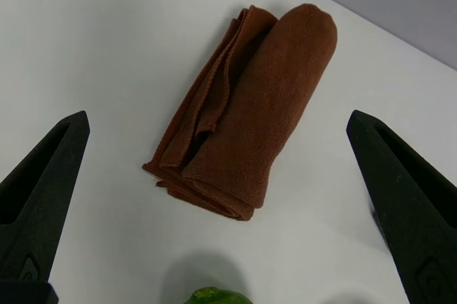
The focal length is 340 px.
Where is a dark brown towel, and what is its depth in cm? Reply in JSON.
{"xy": [239, 112], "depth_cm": 22.5}
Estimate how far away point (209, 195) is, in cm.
21.9
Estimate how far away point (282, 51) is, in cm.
23.6
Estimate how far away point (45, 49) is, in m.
0.275
